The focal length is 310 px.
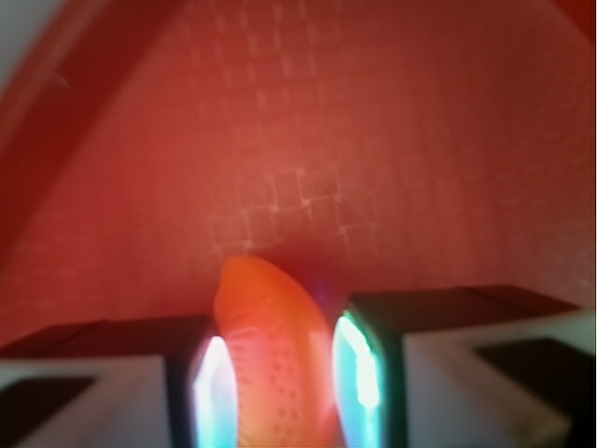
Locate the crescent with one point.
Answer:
(271,344)

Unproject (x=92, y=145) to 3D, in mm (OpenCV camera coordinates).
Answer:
(-60, -26, 93)

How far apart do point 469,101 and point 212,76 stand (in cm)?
7.8

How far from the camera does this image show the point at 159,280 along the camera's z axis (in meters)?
0.09

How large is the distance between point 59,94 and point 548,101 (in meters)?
0.15

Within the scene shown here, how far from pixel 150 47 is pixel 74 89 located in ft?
0.09

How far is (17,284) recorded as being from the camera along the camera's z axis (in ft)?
0.31

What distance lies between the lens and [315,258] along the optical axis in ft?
0.30

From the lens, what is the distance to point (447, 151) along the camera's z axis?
0.09 meters

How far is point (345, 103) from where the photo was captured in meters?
0.09

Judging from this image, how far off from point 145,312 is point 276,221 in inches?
1.92

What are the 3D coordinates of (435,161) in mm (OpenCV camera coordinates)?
(45, -20, 90)

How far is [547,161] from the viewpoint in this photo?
0.09 m

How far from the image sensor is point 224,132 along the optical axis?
0.09 meters

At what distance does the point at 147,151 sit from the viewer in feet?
0.30
